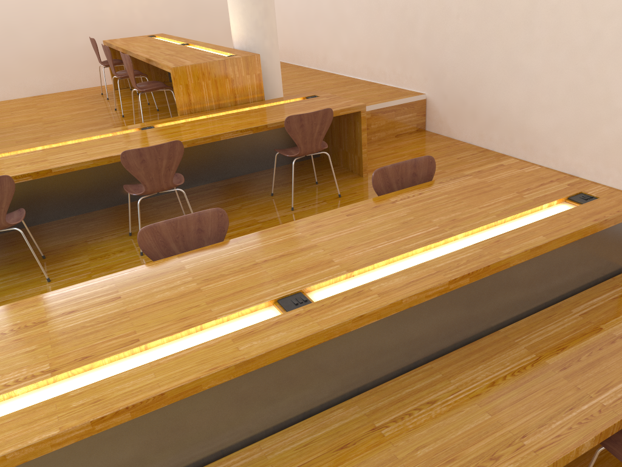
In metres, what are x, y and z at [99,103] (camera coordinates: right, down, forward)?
(-2.46, -1.50, 6.25)

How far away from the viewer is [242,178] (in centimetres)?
469

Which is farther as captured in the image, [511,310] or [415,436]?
[511,310]

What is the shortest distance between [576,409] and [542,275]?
1.89 feet

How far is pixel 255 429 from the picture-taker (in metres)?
1.65

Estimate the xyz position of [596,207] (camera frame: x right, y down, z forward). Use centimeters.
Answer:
(119, -11, 225)

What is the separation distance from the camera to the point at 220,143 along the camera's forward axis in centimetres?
456

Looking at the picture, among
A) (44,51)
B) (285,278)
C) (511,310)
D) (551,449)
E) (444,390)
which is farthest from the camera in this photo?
(44,51)

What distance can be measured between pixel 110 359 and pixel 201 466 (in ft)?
1.36

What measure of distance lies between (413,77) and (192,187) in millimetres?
2612

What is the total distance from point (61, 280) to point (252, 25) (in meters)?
2.84

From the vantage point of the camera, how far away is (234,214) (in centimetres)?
399

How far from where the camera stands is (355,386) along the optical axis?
1.81 metres

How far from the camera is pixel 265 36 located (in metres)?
4.91

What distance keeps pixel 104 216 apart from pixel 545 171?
3.12m

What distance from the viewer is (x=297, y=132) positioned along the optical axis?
378 cm

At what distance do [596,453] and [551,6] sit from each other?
10.9 ft

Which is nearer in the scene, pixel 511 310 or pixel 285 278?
pixel 285 278

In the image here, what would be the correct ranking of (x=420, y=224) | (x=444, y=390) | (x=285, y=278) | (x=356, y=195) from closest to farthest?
(x=444, y=390), (x=285, y=278), (x=420, y=224), (x=356, y=195)

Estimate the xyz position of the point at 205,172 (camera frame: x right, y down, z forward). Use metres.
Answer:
(-0.90, -0.51, 4.58)

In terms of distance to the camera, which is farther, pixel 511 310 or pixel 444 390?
pixel 511 310

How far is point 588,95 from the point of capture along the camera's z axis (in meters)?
3.92

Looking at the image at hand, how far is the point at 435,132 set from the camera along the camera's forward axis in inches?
217
